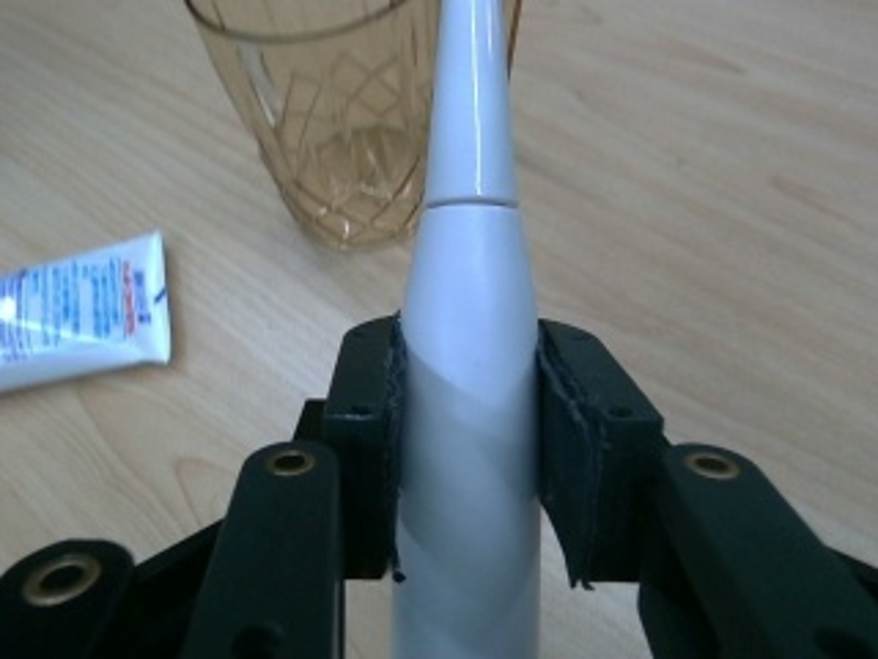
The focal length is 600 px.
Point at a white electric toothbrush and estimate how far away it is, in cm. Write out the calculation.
Location: (467, 514)
Endpoints: (401, 328), (535, 331)
Apparent size = sqrt((535 - 401)^2 + (331 - 328)^2) = 134 px
Physical size: about 2.1 cm
Distance = focal length * physical size / apparent size = 600 * 2.1 / 134 = 9.4 cm
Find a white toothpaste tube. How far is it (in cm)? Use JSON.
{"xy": [67, 319], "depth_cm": 21.9}
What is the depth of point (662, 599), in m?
0.07
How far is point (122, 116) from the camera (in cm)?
29.8
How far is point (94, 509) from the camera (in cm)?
20.4
